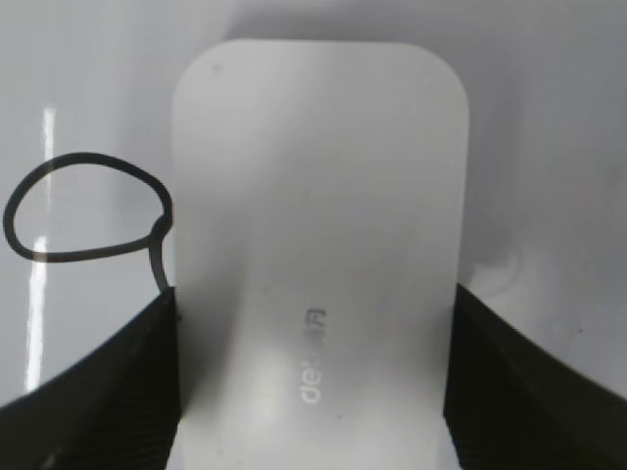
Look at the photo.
the spot at x=34, y=311 z distance from camera: 15.8 centimeters
the spot at x=39, y=400 z-depth: 7.2 centimeters
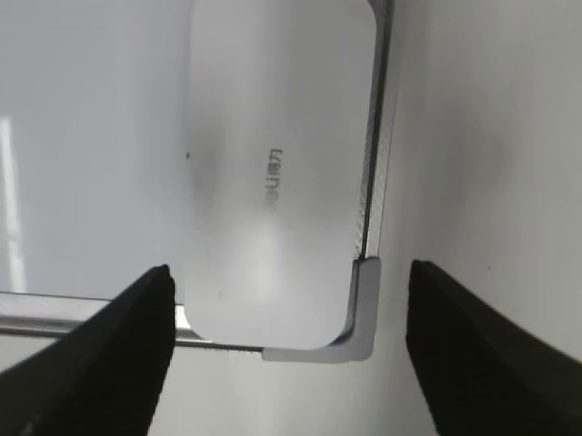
the spot at x=486, y=134 z distance from camera: 18.7 centimeters
the spot at x=456, y=302 z-depth: 9.4 centimeters
